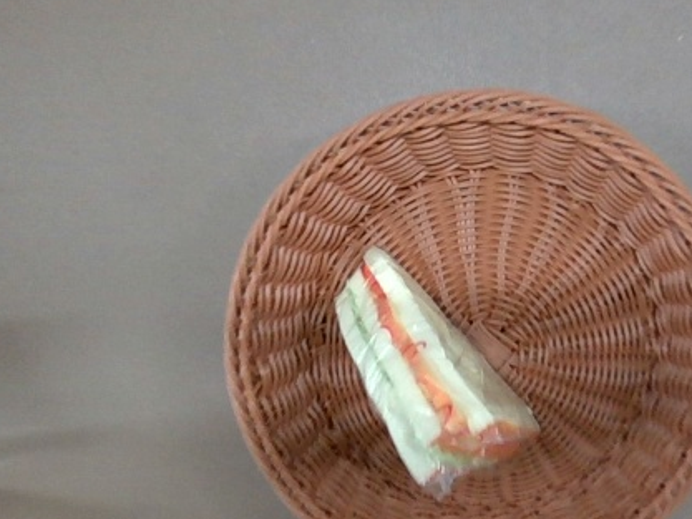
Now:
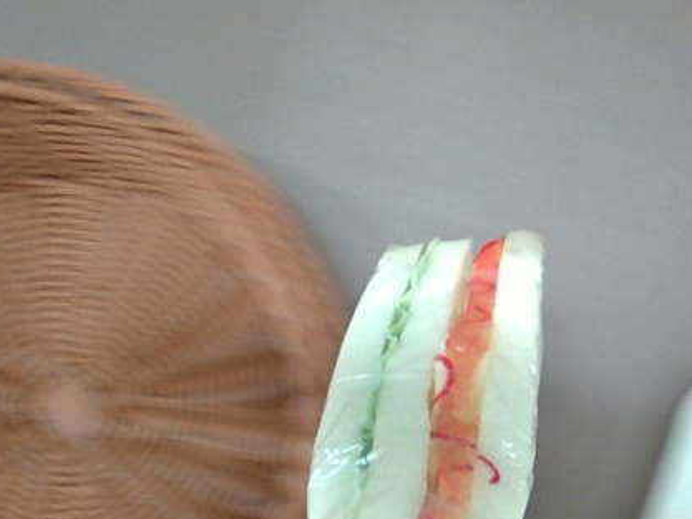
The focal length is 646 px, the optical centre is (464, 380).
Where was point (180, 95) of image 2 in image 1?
[478, 85]
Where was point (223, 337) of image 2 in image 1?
[579, 256]
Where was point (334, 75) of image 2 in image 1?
[592, 19]
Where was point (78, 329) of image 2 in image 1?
[469, 292]
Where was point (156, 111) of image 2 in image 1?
[515, 98]
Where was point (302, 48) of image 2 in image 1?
[562, 8]
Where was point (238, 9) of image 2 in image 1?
out of view
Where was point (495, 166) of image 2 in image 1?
out of view
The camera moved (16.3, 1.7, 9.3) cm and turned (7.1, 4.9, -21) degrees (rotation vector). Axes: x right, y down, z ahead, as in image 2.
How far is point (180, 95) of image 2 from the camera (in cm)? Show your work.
Match in image 1: (478, 85)
Lens distortion: small
Without the rotation = (478, 85) rotated by (-7.1, -4.9, 21) degrees = (510, 190)
Parallax in x = 510 - 180 = 330 px
Pixels from centre = 510 - 464 = 46 px
Depth = (focal length * move right - pixels from centre * move ahead) / parallax = (646 * 16.3 - 46 * 9.3) / 330 = (10529.8 - 427.8) / 330 = 10102 / 330 = 30.6 cm
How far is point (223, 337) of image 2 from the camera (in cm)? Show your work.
Match in image 1: (579, 256)
Lens distortion: small
Without the rotation = (579, 256) rotated by (-7.1, -4.9, 21) degrees = (544, 375)
Parallax in x = 544 - 223 = 321 px
Pixels from centre = 544 - 464 = 80 px
Depth = (focal length * move right - pixels from centre * move ahead) / parallax = (646 * 16.3 - 80 * 9.3) / 321 = (10529.8 - 744) / 321 = 9785.8 / 321 = 30.5 cm
